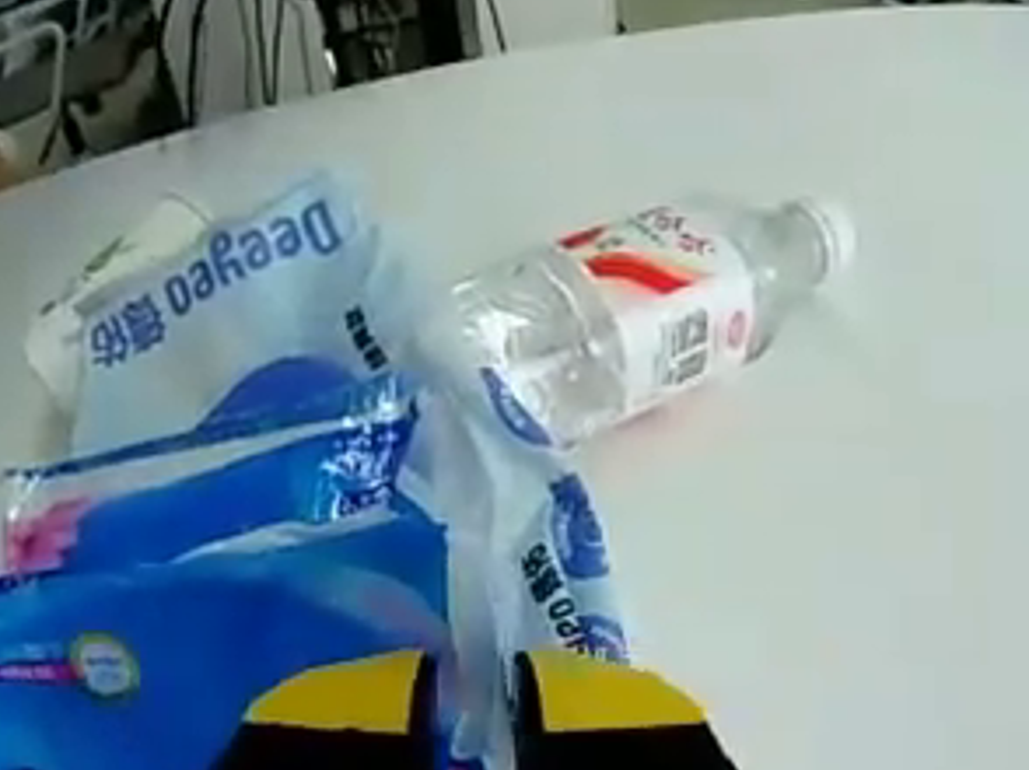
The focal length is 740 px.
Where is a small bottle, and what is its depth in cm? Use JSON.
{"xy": [617, 316], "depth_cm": 20.3}
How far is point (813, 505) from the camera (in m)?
0.200
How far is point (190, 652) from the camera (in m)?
0.127
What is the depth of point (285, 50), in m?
1.678
